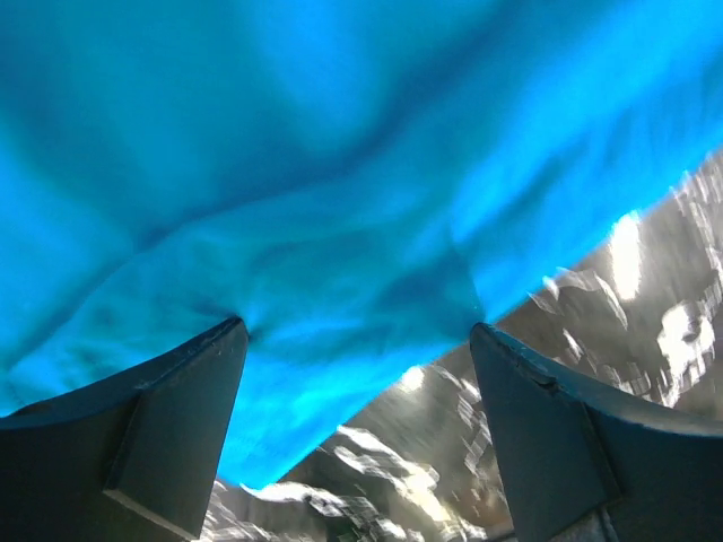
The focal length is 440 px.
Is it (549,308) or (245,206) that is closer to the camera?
(245,206)

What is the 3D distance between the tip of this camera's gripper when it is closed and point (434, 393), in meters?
0.071

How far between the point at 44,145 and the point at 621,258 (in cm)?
18.4

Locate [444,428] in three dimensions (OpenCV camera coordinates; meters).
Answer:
(0.041, 0.078, 0.223)

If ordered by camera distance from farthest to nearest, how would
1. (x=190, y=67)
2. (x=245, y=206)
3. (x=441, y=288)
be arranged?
(x=441, y=288), (x=245, y=206), (x=190, y=67)

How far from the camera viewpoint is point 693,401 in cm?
25.0

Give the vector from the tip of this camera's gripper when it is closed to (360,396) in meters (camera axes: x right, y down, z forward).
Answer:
(0.001, 0.029, 0.027)

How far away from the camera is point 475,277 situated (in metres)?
0.147

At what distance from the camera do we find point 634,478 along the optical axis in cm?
6.2

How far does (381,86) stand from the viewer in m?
0.110

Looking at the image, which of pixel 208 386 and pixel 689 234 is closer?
pixel 208 386

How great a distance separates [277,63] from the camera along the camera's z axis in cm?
10.3

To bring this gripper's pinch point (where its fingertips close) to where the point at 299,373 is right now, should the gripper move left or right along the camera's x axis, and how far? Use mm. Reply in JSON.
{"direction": "left", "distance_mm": 21}

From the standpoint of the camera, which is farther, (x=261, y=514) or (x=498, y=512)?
(x=498, y=512)

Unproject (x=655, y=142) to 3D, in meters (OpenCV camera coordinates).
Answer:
(0.087, -0.039, 0.130)

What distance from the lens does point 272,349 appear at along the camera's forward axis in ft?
0.504

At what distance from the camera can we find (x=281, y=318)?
146mm

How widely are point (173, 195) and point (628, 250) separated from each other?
155 millimetres

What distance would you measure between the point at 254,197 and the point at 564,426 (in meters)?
0.095

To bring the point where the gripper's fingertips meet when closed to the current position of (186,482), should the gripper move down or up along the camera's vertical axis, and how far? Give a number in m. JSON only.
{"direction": "down", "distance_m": 0.029}

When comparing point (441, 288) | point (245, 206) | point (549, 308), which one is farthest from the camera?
point (549, 308)

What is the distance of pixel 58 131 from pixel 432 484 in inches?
10.04

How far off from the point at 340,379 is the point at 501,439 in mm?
65

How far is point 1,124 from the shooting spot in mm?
101

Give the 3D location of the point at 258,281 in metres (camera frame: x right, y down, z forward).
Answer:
(-0.032, 0.002, 0.136)

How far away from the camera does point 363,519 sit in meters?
0.283

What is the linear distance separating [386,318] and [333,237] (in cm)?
3.8
